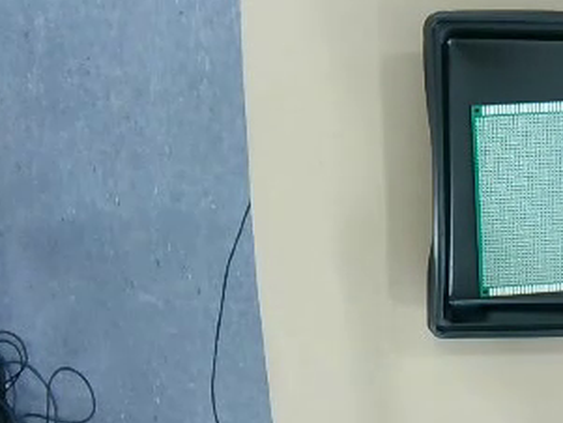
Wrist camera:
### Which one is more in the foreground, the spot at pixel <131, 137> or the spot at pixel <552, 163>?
the spot at pixel <552, 163>

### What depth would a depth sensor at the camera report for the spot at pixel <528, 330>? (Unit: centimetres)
around 37.6 cm

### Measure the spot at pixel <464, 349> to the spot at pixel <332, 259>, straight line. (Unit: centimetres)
around 10.4 cm

